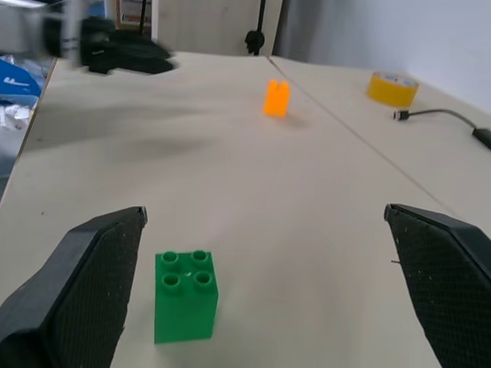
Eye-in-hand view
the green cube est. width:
0.031 meters
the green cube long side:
0.047 meters
